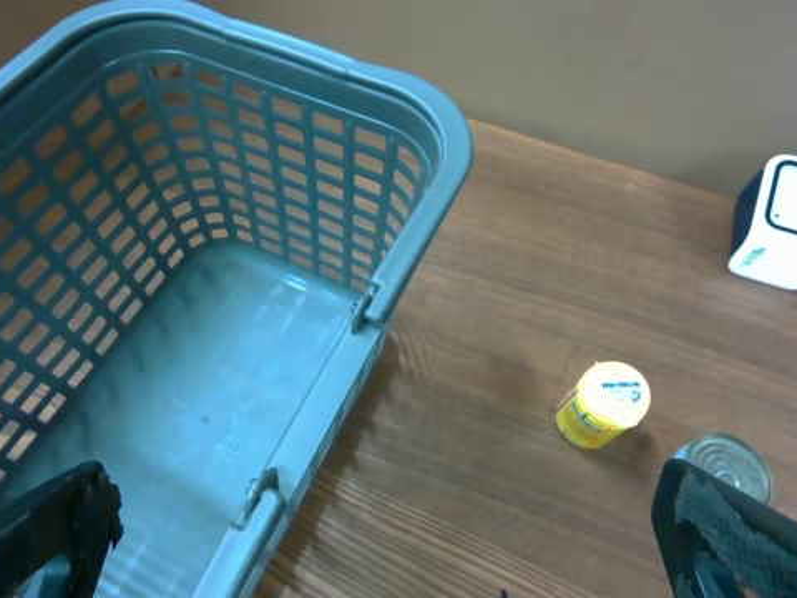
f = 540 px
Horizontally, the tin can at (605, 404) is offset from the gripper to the right.
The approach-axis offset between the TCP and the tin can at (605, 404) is 29.1 cm.
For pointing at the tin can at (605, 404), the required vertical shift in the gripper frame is down.
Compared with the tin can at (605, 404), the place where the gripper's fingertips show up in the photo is lower.
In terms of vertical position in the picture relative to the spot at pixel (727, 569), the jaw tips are further up.
